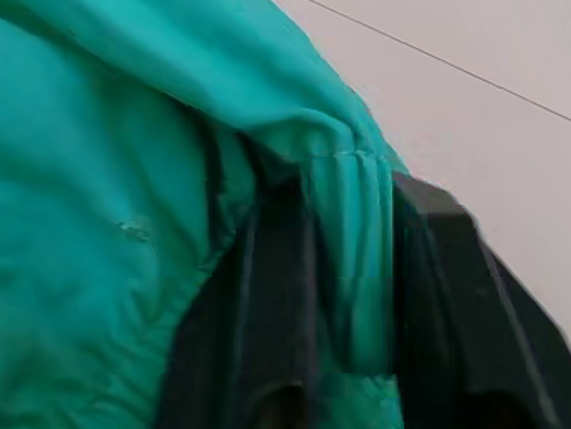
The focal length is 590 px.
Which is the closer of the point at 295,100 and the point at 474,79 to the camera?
the point at 295,100

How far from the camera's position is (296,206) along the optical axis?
7.6 cm

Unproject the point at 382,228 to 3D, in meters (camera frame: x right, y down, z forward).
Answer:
(0.013, 0.002, 0.078)

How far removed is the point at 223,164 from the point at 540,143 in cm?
12.7

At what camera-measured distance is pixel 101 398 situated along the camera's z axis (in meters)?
0.08

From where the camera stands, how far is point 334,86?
84mm

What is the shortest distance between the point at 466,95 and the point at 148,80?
0.420 ft

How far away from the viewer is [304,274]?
0.221 feet

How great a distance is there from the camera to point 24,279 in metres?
0.09

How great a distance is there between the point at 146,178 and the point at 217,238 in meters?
0.01

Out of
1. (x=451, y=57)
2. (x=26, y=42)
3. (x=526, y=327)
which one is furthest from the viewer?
(x=451, y=57)

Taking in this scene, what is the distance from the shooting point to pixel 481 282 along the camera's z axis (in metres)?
0.07

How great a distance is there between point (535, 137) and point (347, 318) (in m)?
0.13

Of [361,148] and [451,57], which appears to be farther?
[451,57]

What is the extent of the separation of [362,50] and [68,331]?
0.14 metres

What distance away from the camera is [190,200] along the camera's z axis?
0.09 meters

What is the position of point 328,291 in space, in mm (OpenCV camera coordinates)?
(5, 10, 77)

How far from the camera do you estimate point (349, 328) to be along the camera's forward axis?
7.6 centimetres

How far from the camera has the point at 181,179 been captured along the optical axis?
90mm

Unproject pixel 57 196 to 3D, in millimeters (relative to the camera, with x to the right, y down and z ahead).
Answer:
(-34, -3, 89)

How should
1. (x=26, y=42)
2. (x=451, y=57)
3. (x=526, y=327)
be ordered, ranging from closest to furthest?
1. (x=526, y=327)
2. (x=26, y=42)
3. (x=451, y=57)

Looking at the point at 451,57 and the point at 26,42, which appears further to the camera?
the point at 451,57
